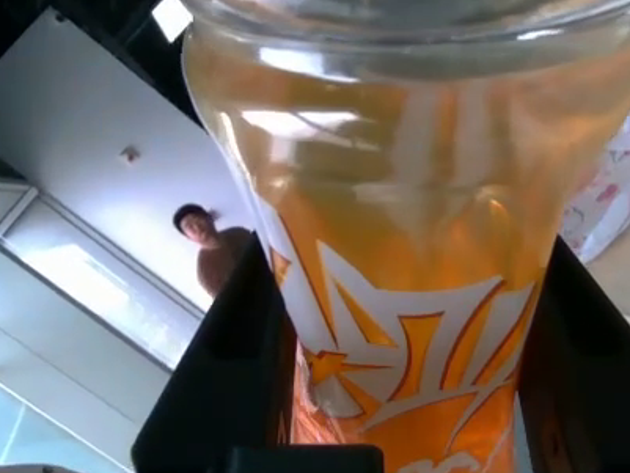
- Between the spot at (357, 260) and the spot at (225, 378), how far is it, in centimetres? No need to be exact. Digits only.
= 3
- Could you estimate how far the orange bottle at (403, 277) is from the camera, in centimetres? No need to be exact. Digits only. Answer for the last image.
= 7
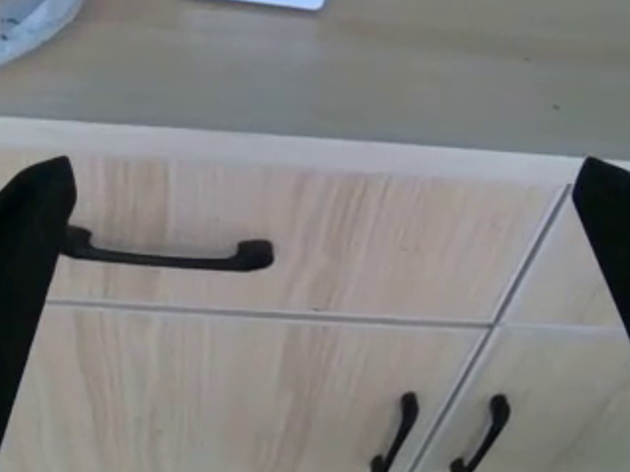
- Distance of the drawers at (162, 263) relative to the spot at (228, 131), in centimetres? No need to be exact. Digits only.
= 9
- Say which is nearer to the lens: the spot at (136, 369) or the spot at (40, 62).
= spot at (40, 62)
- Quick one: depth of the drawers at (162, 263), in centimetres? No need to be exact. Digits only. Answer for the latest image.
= 37
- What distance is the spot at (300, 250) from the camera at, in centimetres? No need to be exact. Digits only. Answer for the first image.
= 8
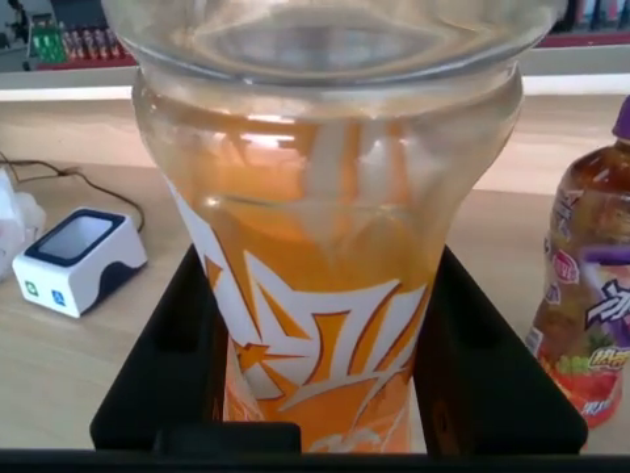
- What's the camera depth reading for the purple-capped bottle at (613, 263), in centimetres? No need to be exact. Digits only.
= 23
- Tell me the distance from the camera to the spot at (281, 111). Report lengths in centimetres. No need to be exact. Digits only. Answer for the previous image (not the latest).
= 35
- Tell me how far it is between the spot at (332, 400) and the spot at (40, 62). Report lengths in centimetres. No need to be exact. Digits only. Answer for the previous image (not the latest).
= 33
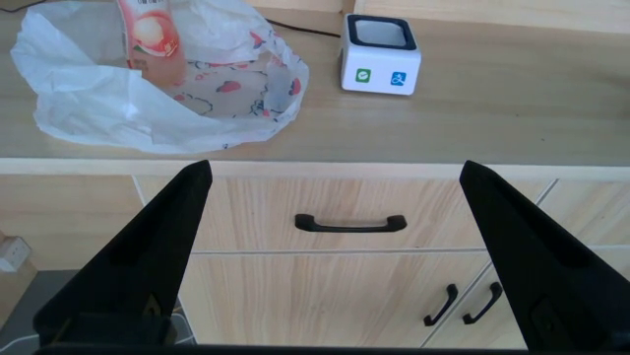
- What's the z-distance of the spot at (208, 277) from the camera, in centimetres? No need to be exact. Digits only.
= 45
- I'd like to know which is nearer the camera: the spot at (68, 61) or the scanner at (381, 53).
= spot at (68, 61)
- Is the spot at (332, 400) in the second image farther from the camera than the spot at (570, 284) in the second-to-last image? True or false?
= True
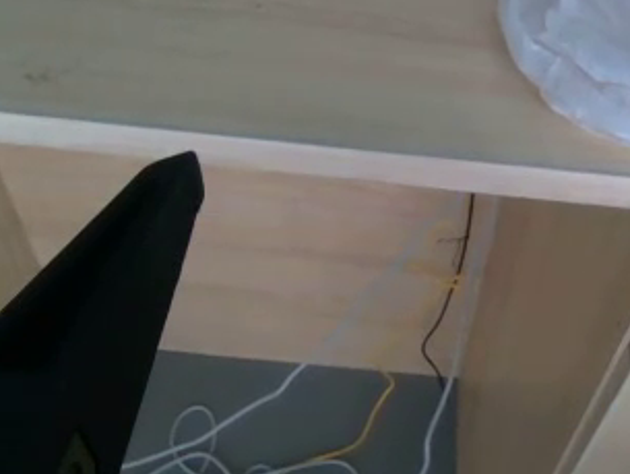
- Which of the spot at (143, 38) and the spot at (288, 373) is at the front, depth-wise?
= spot at (143, 38)
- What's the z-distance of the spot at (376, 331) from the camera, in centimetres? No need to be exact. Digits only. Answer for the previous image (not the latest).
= 61
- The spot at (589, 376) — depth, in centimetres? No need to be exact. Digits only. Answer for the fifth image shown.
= 46
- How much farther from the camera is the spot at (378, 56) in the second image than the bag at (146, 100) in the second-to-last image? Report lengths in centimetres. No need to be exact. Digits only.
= 17
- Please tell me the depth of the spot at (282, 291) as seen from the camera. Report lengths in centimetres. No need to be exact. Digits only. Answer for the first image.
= 9
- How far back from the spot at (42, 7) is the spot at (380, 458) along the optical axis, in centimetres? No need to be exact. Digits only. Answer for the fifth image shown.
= 72
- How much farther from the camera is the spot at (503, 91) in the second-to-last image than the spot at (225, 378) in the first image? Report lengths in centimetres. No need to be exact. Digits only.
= 39
